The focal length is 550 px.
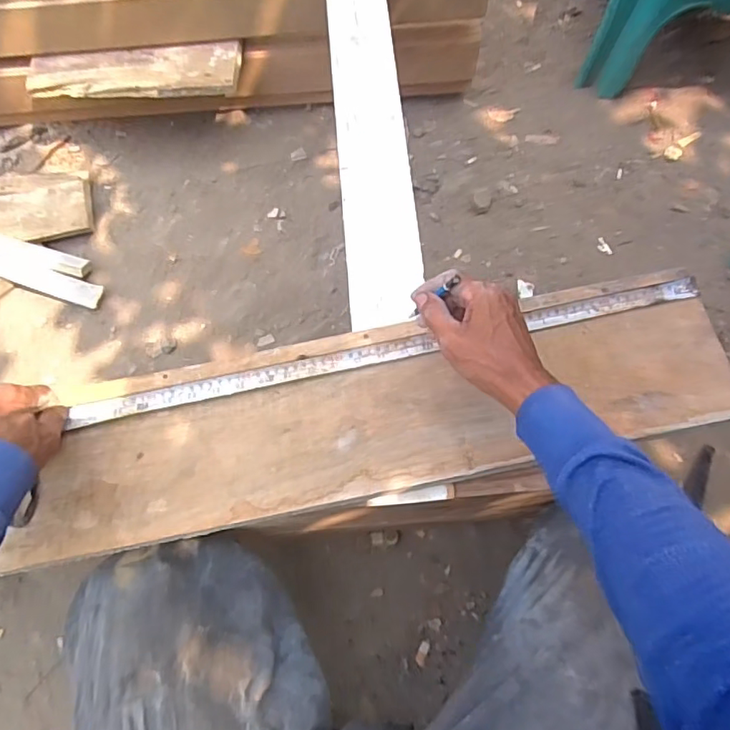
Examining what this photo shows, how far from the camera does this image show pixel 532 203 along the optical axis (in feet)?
3.285

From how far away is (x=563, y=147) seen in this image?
1.034 m

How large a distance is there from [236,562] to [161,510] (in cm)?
10.2

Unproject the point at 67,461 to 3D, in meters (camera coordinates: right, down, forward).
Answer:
(-0.298, 0.095, 0.550)

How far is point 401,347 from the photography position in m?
0.580

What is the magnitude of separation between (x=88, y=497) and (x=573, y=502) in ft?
1.457

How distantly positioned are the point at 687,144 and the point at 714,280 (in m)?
0.290

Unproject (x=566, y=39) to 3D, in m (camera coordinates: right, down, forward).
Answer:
(0.424, -0.686, 1.115)

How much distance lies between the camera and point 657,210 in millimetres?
991

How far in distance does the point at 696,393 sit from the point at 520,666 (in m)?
0.315

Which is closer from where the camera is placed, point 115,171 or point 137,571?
point 137,571

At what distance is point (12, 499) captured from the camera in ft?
1.433

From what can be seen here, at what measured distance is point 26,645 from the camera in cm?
75.4

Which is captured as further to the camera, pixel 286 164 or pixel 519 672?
pixel 286 164

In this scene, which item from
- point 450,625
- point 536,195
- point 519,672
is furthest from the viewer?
point 536,195

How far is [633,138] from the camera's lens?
104.1 centimetres

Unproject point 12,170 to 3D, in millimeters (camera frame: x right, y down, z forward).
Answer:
(-661, -366, 1001)

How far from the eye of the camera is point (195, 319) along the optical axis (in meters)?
0.928

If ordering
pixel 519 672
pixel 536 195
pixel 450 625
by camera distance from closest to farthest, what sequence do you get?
pixel 519 672 → pixel 450 625 → pixel 536 195

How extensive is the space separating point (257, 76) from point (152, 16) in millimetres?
192

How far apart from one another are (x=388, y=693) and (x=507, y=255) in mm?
705

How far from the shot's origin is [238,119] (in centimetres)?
106.0
